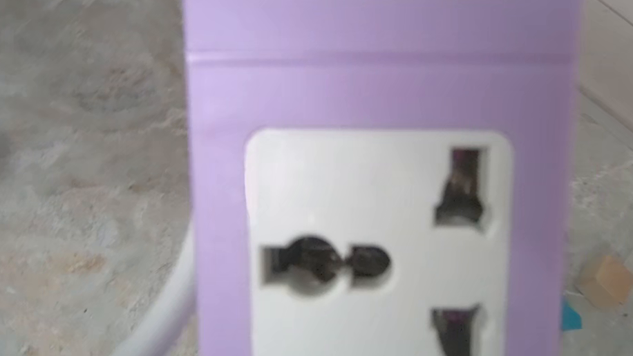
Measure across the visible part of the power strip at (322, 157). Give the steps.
True span ≈ 5.1 cm
Edge pixels: (191, 157), (567, 157)
Apparent span = 567 - 191 = 376 px
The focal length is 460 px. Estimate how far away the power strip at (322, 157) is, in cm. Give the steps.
Distance from the camera = focal length · true span / apparent span = 460 · 5.1 / 376 = 6.2 cm
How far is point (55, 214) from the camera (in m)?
0.346
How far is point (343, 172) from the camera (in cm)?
6.3
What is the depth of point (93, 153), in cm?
36.7
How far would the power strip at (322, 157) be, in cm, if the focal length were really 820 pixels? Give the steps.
Distance from the camera = focal length · true span / apparent span = 820 · 5.1 / 376 = 11.1 cm
